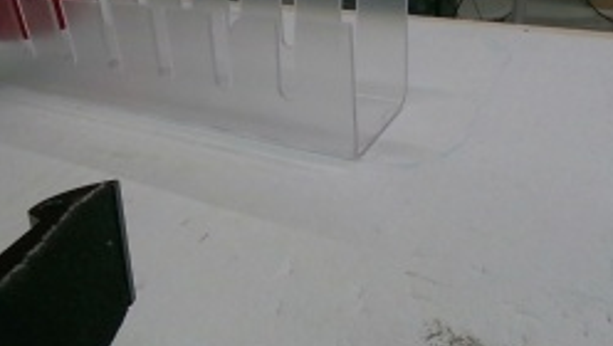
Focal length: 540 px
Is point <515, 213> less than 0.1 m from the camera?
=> no
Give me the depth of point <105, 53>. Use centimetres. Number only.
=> 30.8
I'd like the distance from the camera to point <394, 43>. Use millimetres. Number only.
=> 285
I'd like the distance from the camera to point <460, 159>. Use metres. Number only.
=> 0.250
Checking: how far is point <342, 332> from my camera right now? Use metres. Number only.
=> 0.173
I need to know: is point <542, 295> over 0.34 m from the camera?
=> no
